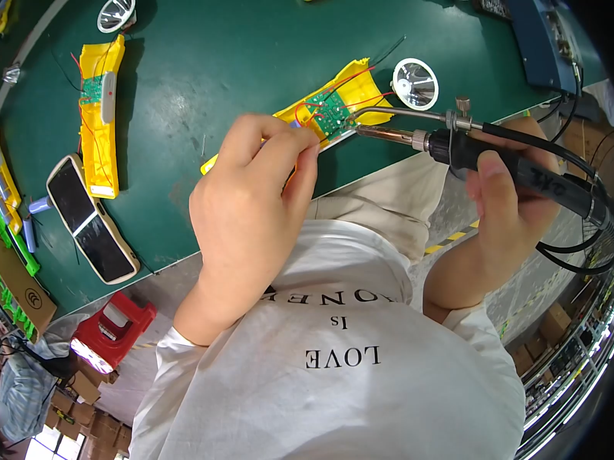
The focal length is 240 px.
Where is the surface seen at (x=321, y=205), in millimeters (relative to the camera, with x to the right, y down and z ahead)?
(23, -40, 386)

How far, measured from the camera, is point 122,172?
0.18 meters

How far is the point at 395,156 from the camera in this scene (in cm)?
20.6

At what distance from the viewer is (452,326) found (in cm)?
23.7

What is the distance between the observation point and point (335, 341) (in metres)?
0.19

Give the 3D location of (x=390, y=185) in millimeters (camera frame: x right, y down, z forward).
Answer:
(149, -78, 397)

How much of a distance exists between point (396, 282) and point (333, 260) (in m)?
0.11

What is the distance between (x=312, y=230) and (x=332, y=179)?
142 millimetres

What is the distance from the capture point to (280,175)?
0.395ft

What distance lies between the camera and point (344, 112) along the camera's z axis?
6.26 inches

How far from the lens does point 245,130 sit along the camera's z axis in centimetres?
11.7

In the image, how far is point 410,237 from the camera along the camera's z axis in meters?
0.39

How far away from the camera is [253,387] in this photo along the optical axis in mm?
156

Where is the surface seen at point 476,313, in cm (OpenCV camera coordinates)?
(21.1, 10.0, 22.6)

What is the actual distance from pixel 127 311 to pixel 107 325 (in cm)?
25.7
